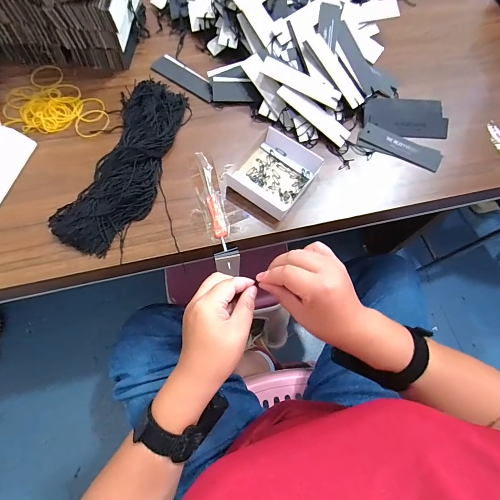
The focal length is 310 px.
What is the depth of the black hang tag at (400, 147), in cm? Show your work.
Edges: (360, 131), (440, 163)
True span: about 13.4 cm
Apparent span = sqrt((440 - 360)^2 + (163 - 131)^2) = 86 px
Distance = focal length * true span / apparent span = 310 * 13.4 / 86 = 48.3 cm
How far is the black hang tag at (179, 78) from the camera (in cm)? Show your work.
Edges: (151, 64), (212, 100)
True span: about 11.7 cm
Apparent span = sqrt((212 - 151)^2 + (100 - 64)^2) = 71 px
Distance = focal length * true span / apparent span = 310 * 11.7 / 71 = 51.1 cm
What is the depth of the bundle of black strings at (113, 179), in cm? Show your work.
Edges: (171, 90), (77, 251)
True span: about 26.3 cm
Apparent span = sqrt((171 - 77)^2 + (251 - 90)^2) = 186 px
Distance = focal length * true span / apparent span = 310 * 26.3 / 186 = 43.8 cm
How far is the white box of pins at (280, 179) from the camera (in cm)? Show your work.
Edges: (295, 140), (252, 203)
True span: about 11.0 cm
Apparent span = sqrt((295 - 252)^2 + (203 - 140)^2) = 76 px
Distance = focal length * true span / apparent span = 310 * 11.0 / 76 = 44.9 cm
